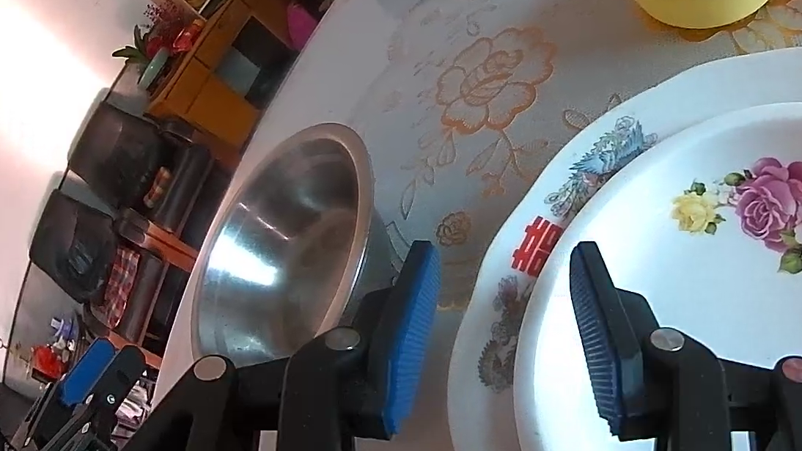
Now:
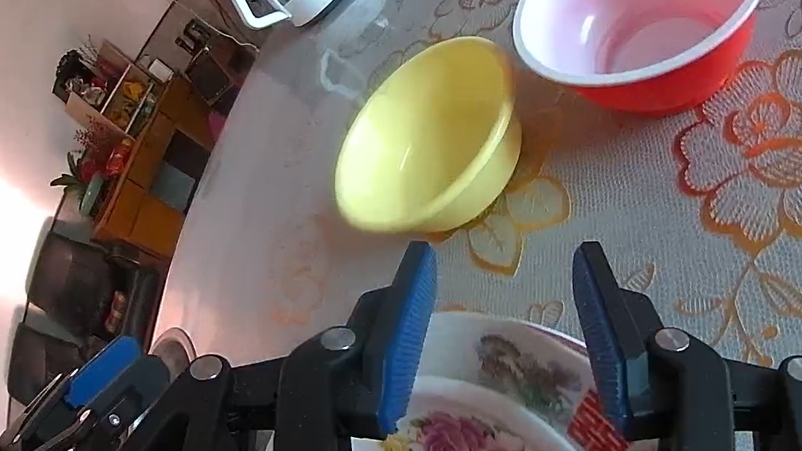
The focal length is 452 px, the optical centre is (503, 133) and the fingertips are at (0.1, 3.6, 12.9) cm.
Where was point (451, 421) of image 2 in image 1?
[777, 171]
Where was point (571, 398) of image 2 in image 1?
out of view
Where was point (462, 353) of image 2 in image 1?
out of view
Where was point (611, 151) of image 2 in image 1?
out of view
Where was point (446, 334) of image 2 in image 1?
[791, 68]
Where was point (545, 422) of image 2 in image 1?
out of view
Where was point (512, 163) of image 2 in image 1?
out of view
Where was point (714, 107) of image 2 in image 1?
out of view
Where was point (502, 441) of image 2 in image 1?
out of view
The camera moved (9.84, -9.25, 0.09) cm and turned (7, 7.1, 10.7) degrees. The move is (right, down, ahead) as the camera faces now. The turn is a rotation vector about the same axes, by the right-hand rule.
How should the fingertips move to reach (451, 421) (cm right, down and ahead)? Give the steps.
Same point in image 1: (777, 171)
Lens distortion: too large to triangulate
Depth by eye ≈ 14.1 cm
Right of the camera ≈ -1.9 cm
Down from the camera ≈ 10.6 cm
Offset = (right, down, depth) − fingertips = (-1.9, 10.6, 14.1) − (0.1, 3.6, 12.9) = (-2.0, 7.0, 1.2) cm
Between the fingers? no
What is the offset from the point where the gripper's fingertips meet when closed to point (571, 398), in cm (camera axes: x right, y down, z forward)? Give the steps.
Same point in image 1: out of view, so can't triangulate
Depth by eye ≈ 11.4 cm
Right of the camera ≈ 2.0 cm
Down from the camera ≈ 7.7 cm
Offset = (right, down, depth) − fingertips = (2.0, 7.7, 11.4) − (0.1, 3.6, 12.9) = (1.9, 4.1, -1.5) cm
Between the fingers? no
